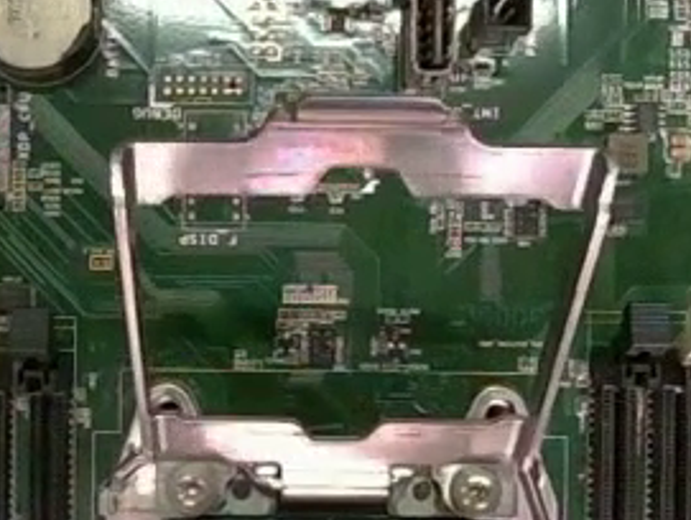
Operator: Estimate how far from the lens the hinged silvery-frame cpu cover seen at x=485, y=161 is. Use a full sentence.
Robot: Judging by eye, the hinged silvery-frame cpu cover seen at x=485, y=161 is 0.174 meters from the camera.
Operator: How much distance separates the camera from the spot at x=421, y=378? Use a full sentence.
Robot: From the lens, the spot at x=421, y=378 is about 0.171 meters away.
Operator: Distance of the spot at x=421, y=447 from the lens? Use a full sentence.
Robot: The camera depth at the spot at x=421, y=447 is 0.166 meters.
